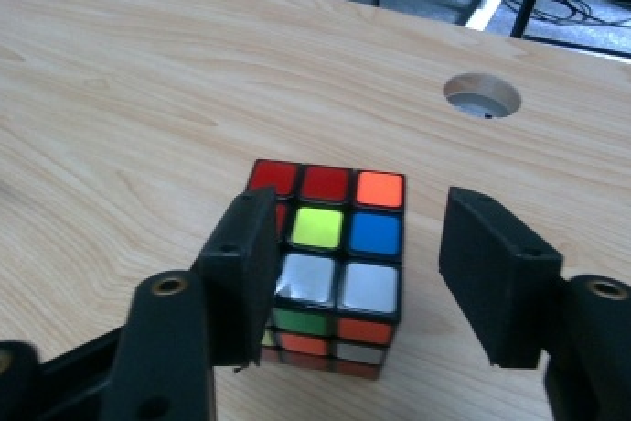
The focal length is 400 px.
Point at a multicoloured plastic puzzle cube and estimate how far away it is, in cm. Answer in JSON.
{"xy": [333, 321], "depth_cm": 11.5}
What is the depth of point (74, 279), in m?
0.18
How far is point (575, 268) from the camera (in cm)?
17.9
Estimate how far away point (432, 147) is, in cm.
23.1
